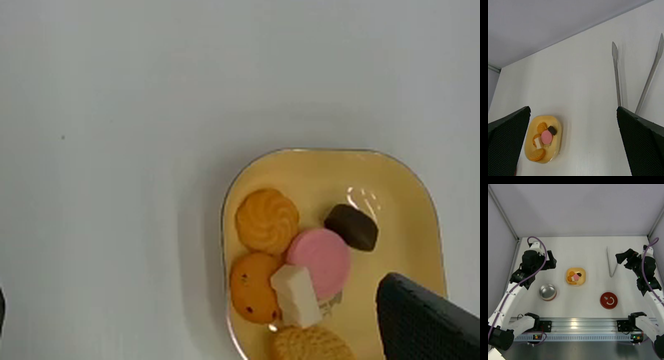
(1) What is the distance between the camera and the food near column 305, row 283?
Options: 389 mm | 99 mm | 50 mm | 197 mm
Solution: 389 mm
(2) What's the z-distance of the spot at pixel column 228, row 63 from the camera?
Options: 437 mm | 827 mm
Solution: 437 mm
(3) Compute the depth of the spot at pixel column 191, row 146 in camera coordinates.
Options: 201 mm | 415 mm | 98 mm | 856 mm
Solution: 415 mm
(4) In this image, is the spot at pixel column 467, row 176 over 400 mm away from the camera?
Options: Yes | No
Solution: Yes
